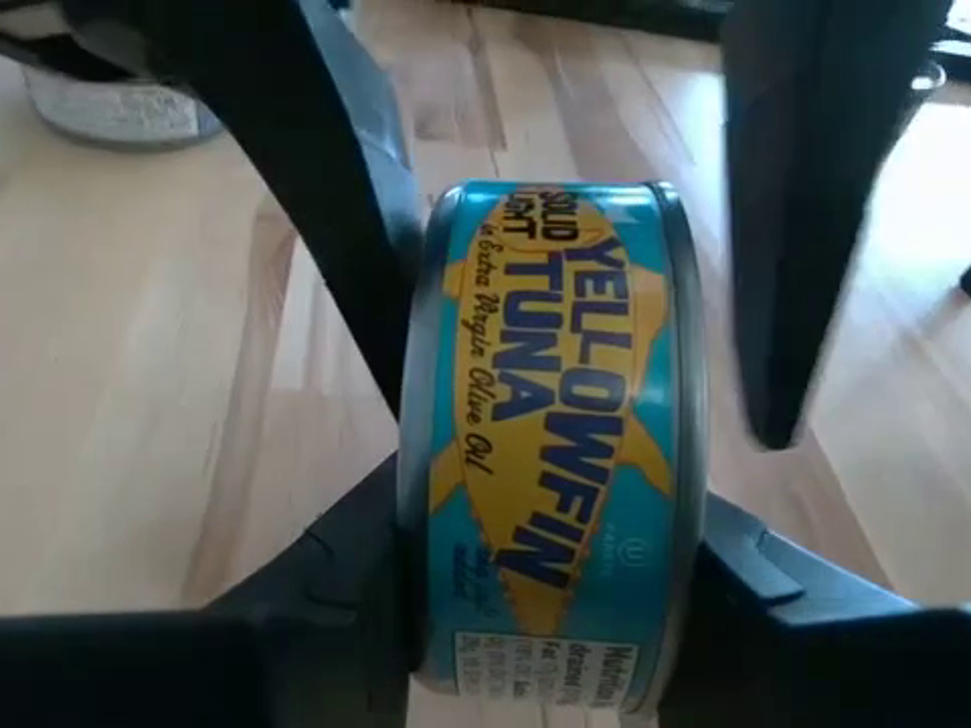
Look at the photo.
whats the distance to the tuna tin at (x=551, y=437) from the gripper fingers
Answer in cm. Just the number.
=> 3.9
